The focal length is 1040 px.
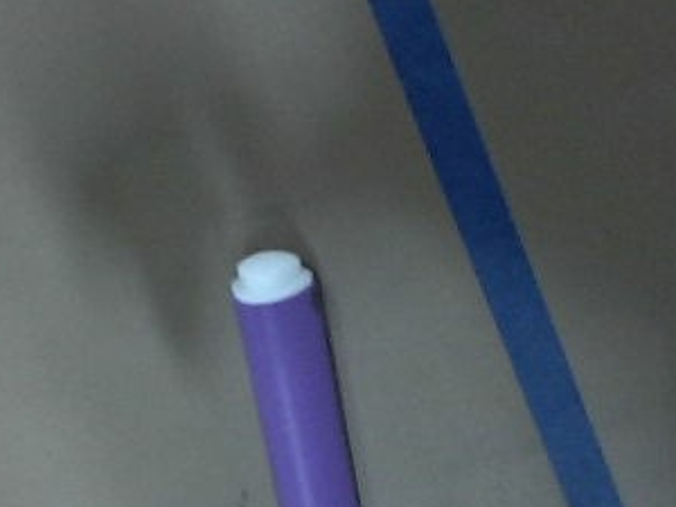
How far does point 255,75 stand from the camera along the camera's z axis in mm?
186

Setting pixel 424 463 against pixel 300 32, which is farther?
pixel 424 463

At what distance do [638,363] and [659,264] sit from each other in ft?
0.06

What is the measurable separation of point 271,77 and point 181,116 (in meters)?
0.02

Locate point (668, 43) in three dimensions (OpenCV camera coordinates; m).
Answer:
(0.056, -0.036, 0.179)

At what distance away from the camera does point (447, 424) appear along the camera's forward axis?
0.20 m

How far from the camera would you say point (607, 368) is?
19.8 cm

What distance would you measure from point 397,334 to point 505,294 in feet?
0.07

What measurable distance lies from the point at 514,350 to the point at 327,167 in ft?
0.16

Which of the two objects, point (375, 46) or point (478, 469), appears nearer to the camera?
point (375, 46)

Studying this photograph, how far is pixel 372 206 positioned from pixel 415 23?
0.111ft

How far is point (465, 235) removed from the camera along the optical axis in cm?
19.2

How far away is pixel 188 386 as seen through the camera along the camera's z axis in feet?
0.68

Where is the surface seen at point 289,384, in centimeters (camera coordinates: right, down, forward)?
(-0.9, 2.4, 19.2)

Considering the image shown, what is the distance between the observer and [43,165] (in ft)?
0.64

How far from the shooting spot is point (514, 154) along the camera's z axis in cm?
18.7

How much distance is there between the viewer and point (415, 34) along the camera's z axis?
0.18 metres

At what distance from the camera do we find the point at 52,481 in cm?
21.4

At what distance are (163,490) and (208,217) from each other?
5.9 centimetres

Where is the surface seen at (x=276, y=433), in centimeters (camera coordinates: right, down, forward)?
(-1.2, 3.4, 19.6)

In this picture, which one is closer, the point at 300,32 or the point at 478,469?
the point at 300,32
